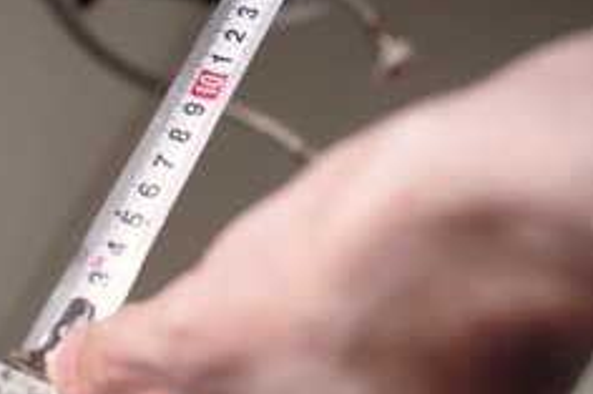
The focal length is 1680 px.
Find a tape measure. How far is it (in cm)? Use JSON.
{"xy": [167, 151], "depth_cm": 46.3}
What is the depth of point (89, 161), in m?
0.812
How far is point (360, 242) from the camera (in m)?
0.307
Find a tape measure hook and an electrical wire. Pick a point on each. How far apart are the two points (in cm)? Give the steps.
Tape measure hook: pixel (56, 335), depth: about 42.3 cm
Electrical wire: pixel (124, 63), depth: about 80.8 cm
Offset in the image plane: about 10.9 cm
Depth offset = 80.8 - 42.3 = 38.5 cm
Total distance = sqrt(offset in the image plane^2 + depth offset^2) = sqrt(10.9^2 + 38.5^2) = 40.0 cm
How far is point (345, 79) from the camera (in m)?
0.894
